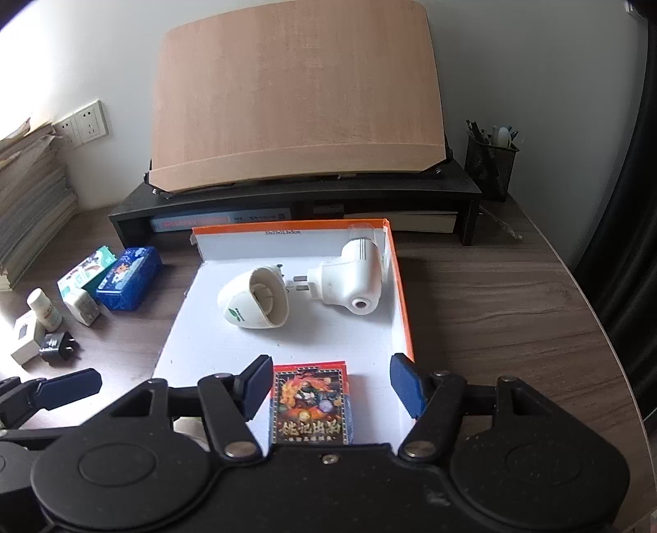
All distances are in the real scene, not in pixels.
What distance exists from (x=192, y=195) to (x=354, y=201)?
7.92 inches

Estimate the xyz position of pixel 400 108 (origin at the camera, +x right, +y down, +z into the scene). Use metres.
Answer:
(0.086, -0.218, 0.321)

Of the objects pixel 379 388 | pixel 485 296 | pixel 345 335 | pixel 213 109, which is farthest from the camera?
pixel 213 109

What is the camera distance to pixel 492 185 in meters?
0.431

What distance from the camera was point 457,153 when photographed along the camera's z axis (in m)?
0.479

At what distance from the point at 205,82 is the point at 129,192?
0.364 metres

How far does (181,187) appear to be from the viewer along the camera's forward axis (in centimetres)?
33.8

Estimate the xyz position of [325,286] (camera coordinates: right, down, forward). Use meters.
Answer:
(-0.004, -0.001, 0.268)

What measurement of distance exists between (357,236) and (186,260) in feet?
0.739

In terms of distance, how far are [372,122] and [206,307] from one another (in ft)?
0.938

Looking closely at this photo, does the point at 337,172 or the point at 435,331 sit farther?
the point at 337,172

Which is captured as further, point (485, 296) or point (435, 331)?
point (485, 296)

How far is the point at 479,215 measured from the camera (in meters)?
0.411

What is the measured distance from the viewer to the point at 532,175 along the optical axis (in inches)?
19.16

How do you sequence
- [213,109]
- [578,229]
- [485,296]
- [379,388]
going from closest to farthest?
[379,388] → [485,296] → [213,109] → [578,229]

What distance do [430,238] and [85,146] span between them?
0.720m

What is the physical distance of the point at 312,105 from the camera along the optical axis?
325mm

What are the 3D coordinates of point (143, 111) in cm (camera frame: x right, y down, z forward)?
(-35.2, -33.4, 43.0)

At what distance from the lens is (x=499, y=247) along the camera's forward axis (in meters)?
0.356

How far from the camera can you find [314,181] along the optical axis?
33.9cm

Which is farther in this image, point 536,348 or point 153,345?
point 153,345

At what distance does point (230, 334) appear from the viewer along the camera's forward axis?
280 millimetres

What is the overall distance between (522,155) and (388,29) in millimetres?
350
